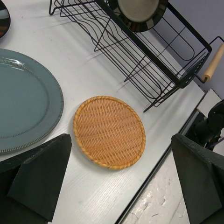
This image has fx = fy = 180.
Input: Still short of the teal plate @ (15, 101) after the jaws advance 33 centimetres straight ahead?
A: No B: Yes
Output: A: No
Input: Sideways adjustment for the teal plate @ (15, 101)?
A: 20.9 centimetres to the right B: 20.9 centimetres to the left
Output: B: 20.9 centimetres to the left
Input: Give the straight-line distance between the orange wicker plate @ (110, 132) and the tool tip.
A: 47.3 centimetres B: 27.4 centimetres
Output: B: 27.4 centimetres
